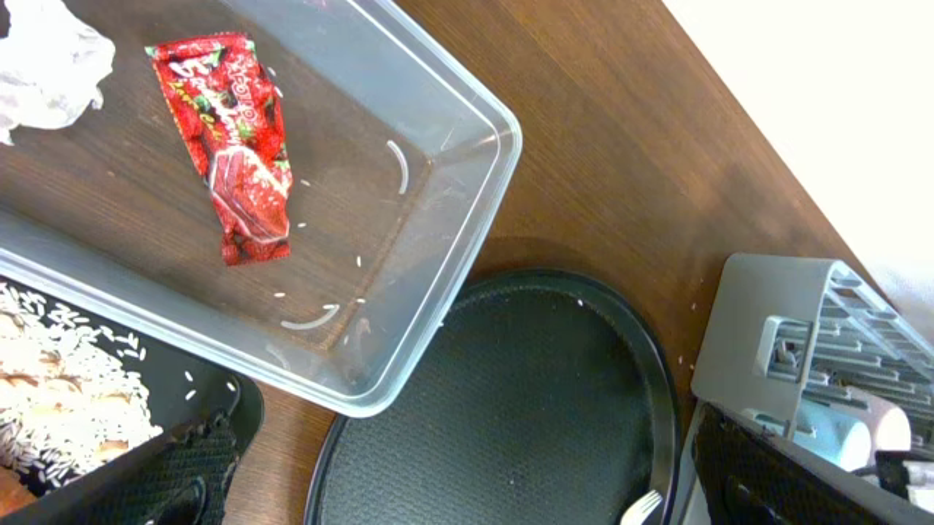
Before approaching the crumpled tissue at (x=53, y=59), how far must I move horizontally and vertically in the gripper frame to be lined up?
20.7 cm left, 6.1 cm up
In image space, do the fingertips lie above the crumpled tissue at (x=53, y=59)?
no
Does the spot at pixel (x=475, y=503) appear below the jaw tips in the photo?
yes
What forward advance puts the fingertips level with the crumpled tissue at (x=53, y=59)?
roughly 18.5 cm
